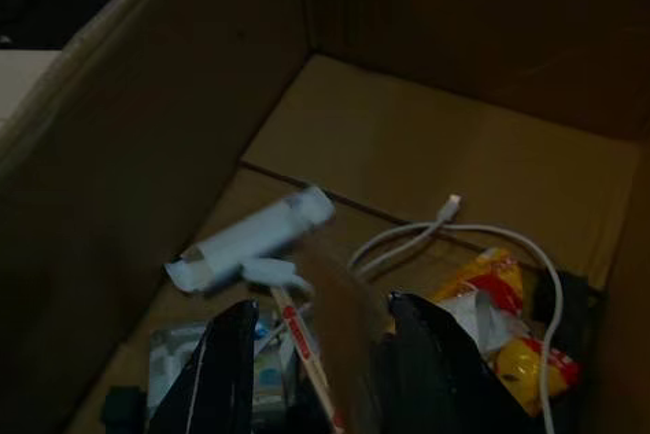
the white tube at (258, 235) longest dimension (inches): 4.8
depth reading for the white tube at (258, 235) (inches): 14.9
